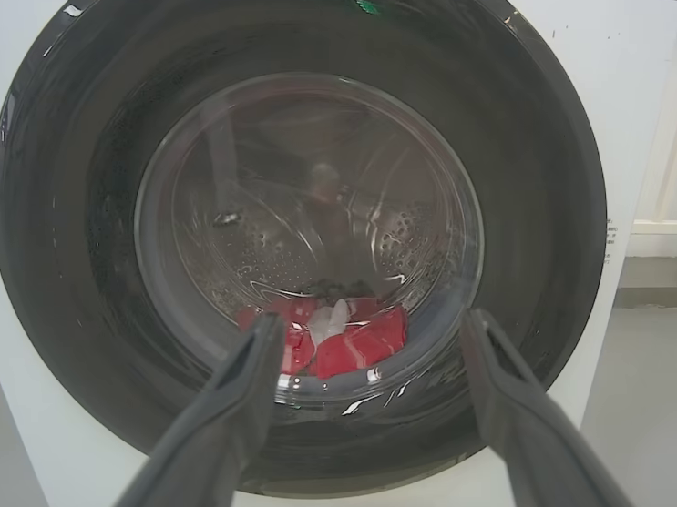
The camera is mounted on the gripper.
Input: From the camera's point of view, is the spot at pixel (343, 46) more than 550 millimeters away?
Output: No
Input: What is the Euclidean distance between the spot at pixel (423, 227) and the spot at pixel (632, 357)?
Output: 955 millimeters
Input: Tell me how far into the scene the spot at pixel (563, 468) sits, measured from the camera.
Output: 59 millimeters
